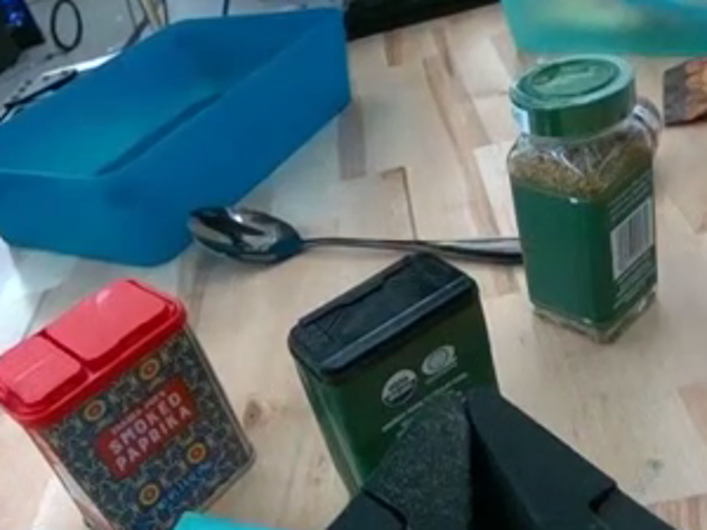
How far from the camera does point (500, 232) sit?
15.82 inches

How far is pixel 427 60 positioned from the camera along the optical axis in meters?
0.629

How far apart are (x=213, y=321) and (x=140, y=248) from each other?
83 millimetres

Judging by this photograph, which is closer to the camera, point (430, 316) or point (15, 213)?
point (430, 316)

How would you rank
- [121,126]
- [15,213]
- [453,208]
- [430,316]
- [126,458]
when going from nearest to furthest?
[430,316] → [126,458] → [453,208] → [15,213] → [121,126]

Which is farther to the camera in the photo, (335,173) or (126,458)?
(335,173)

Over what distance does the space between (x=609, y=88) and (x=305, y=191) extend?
10.28 inches

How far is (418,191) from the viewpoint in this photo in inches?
18.01

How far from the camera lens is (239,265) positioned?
1.461ft

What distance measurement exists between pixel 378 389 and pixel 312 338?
0.025 m

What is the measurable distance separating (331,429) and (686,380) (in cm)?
14.4

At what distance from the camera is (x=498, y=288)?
362 mm

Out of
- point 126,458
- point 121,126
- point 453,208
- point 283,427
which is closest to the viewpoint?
point 126,458

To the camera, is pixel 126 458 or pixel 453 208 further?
pixel 453 208

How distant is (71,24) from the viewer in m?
3.909

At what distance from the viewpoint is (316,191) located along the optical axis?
490 mm

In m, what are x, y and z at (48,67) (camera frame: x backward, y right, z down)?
(-3.534, -1.376, -0.894)

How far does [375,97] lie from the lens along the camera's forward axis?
592mm

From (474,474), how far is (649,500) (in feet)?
0.638

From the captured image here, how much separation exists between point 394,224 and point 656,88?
20.7 centimetres

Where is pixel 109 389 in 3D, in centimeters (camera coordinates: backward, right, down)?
(-25.6, -8.1, 4.2)

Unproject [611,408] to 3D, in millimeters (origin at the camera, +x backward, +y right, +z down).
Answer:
(-285, 99, 55)

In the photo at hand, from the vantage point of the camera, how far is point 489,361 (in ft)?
0.819
